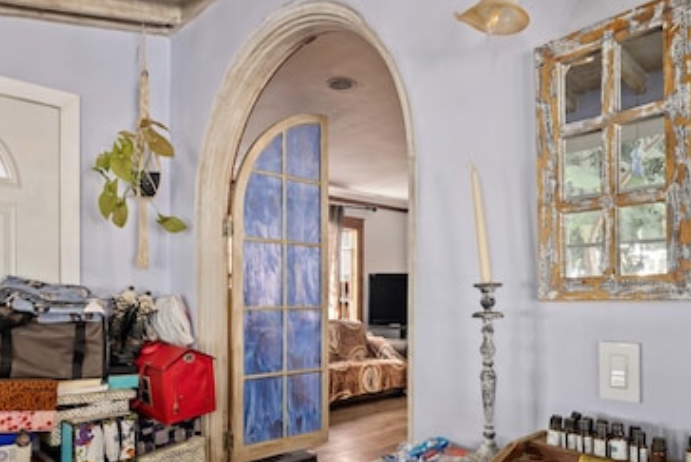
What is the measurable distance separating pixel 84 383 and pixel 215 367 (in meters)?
0.59

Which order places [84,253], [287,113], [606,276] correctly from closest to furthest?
[606,276]
[84,253]
[287,113]

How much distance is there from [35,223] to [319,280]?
5.17 ft

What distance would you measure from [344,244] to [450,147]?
5850mm

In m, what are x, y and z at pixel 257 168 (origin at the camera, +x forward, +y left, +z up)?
(2.86, 0.48, 0.32)

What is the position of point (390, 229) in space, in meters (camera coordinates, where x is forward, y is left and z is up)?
(7.76, -0.64, -0.01)

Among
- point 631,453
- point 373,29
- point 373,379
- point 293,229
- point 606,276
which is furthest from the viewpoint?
point 373,379

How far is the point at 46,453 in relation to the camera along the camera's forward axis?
191cm

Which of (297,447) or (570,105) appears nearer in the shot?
(570,105)

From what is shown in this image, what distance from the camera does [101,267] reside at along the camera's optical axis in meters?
2.47

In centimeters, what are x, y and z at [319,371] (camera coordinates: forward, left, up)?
(315, 16, -87)

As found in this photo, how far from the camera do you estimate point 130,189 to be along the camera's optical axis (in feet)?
8.20

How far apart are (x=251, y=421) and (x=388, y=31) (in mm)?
1926

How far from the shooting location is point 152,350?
2.13m

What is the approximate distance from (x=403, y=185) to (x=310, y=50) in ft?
12.1

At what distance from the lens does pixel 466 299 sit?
1.40m

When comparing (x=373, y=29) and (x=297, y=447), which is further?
(x=297, y=447)

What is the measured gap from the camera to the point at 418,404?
4.87ft

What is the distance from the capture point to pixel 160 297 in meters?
2.54

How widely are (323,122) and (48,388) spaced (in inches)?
87.4

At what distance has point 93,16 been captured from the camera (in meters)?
2.50

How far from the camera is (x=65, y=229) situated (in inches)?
93.5

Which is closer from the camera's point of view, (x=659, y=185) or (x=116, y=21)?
(x=659, y=185)
